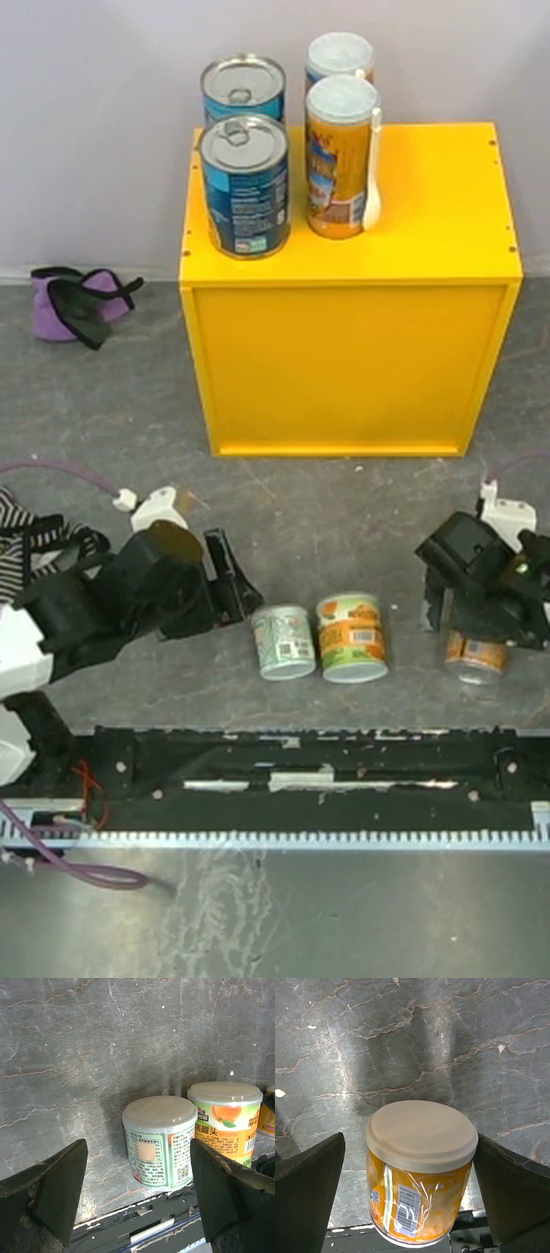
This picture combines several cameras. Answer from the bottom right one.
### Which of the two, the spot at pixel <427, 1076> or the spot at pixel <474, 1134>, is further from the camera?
The spot at pixel <427, 1076>, by depth.

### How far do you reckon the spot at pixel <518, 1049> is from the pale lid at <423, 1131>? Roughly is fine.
Just about 88 mm.

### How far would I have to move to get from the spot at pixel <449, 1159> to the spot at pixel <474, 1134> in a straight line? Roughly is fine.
I'd say 25 mm.

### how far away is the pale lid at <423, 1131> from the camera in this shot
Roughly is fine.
It's 121 mm away.

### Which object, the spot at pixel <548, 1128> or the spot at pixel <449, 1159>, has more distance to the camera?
That's the spot at pixel <548, 1128>.

